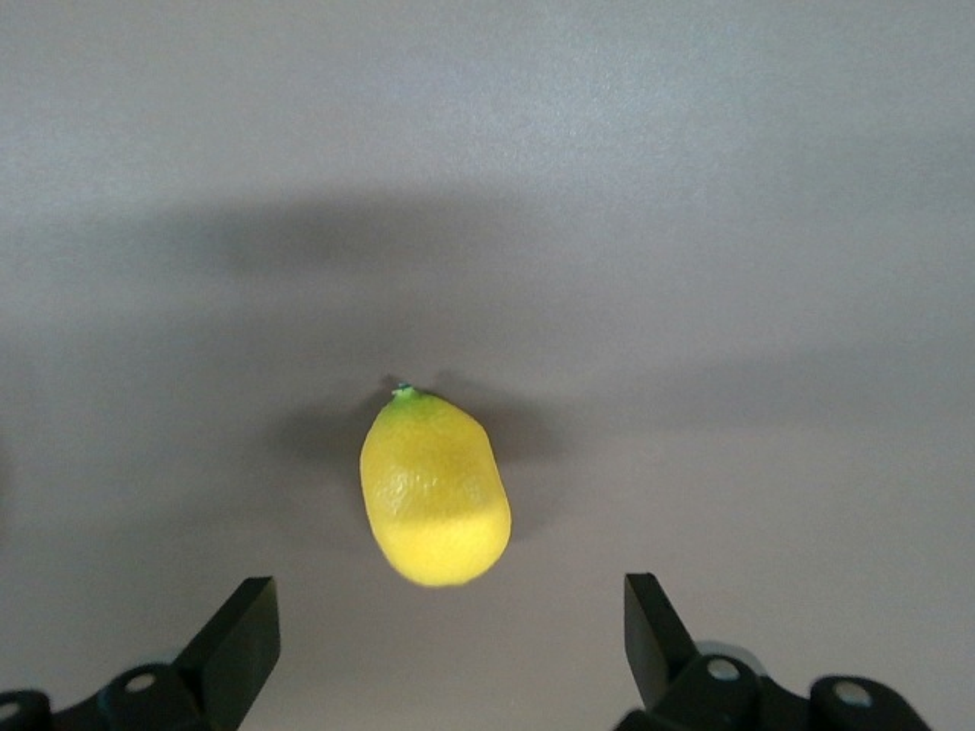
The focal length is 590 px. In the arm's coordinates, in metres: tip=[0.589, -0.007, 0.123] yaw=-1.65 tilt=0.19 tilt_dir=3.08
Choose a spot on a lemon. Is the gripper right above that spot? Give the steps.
Lemon: at (437, 510)
Where the gripper would land: (461, 458)
Gap right in the image: about -0.009 m
Gap up in the image: about -0.019 m
Image right, in the arm's axes = (cos(yaw), sin(yaw)) = (cos(-1.65), sin(-1.65)) = (-0.079, -0.997)
Image up, in the arm's axes = (-sin(yaw), cos(yaw)) = (0.997, -0.079)
Move = gap right * image right + gap up * image up = -0.009 * (-0.079, -0.997) + (-0.019) * (0.997, -0.079) = (-0.018, 0.010) m
Goal = tip + move = (0.589, -0.007) + (-0.018, 0.010) = (0.571, 0.003) m
Length of the move = sqrt((-0.018)^2 + 0.010^2) = 0.021 m
Lined up (within 0.02 m)? 0.021 >= 0.02, so no
